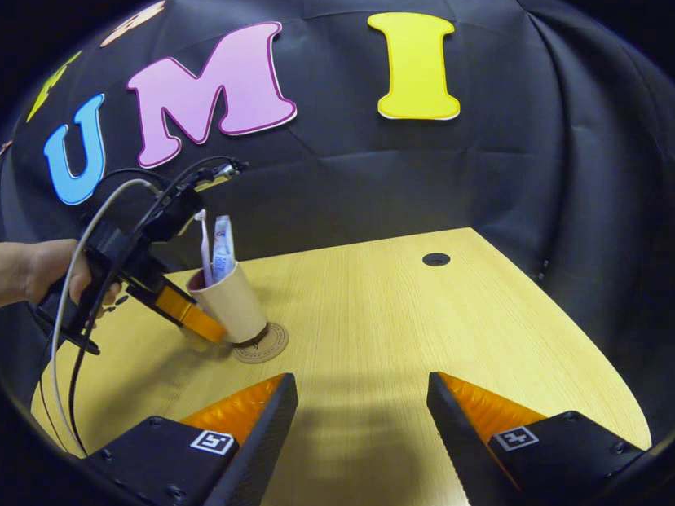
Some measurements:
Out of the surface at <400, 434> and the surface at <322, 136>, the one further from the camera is the surface at <322, 136>.
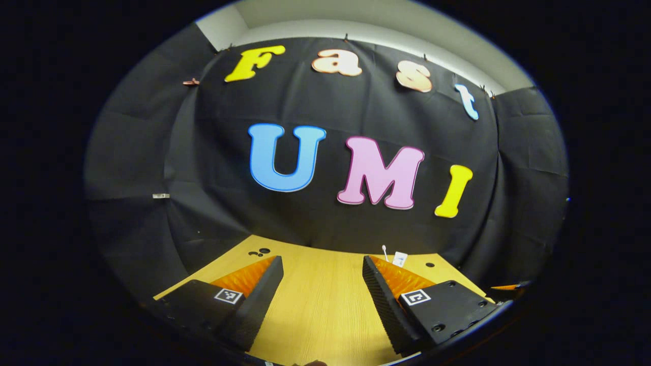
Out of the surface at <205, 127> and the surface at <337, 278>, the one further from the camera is the surface at <205, 127>.
